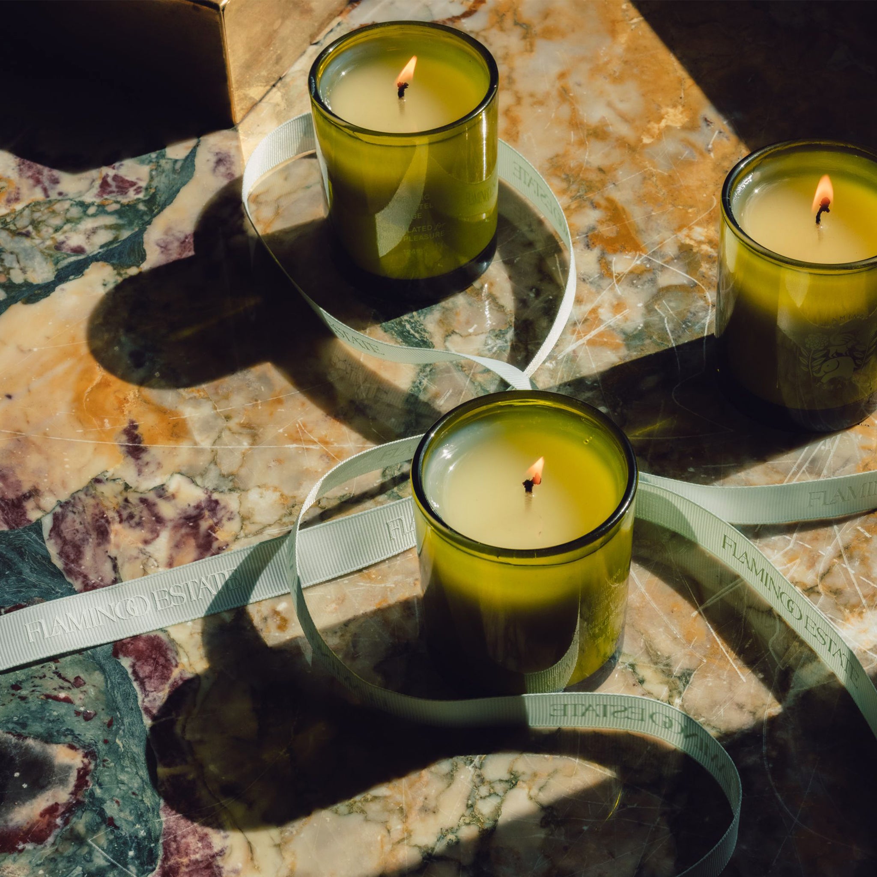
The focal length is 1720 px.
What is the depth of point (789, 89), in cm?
83.3
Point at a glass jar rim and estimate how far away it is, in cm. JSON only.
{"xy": [529, 552], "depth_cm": 57.7}
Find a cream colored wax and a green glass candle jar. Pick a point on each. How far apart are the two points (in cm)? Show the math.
Cream colored wax: at (503, 496), depth ≈ 62.9 cm
Green glass candle jar: at (524, 540), depth ≈ 61.4 cm
Offset across the image ≈ 1.7 cm
Depth offset = 62.9 − 61.4 = 1.5 cm
Total distance = √(offset across the image² + depth offset²) = √(1.7² + 1.5²) = 2.3 cm
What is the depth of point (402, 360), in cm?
74.5
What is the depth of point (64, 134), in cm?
83.8
